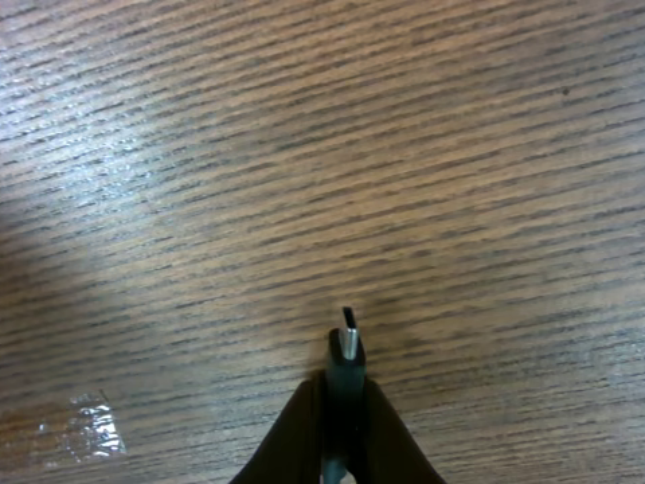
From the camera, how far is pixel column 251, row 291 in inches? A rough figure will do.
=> 4 inches.
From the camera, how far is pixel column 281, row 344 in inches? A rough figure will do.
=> 4 inches.
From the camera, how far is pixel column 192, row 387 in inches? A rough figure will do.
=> 4 inches.
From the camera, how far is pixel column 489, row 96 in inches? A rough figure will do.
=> 3 inches.
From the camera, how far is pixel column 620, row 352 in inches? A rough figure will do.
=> 3 inches.
